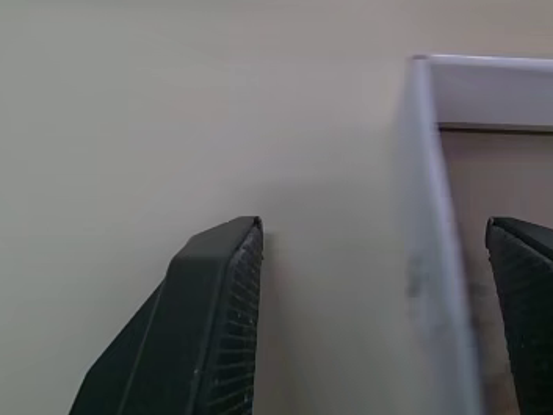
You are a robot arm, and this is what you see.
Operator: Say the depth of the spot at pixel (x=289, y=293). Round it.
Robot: 0.10m
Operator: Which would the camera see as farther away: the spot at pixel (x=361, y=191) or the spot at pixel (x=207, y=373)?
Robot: The spot at pixel (x=361, y=191)
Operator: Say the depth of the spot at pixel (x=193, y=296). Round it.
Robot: 0.07m
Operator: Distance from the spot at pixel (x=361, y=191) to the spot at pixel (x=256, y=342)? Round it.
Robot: 0.03m
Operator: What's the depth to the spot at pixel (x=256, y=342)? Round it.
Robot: 0.10m
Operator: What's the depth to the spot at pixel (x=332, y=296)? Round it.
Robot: 0.10m
